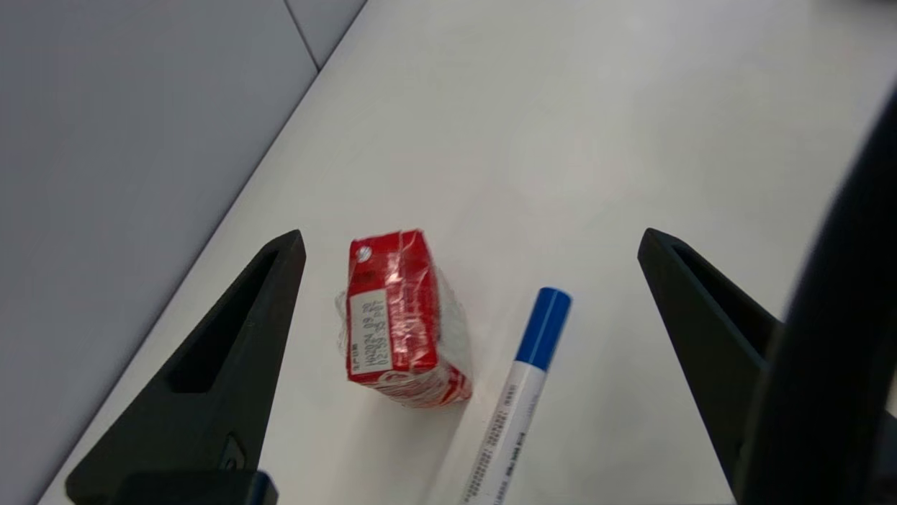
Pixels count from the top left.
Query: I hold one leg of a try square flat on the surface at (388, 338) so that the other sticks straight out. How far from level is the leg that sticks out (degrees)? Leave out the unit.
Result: 88
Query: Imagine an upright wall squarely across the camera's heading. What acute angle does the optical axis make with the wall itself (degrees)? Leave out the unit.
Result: 25
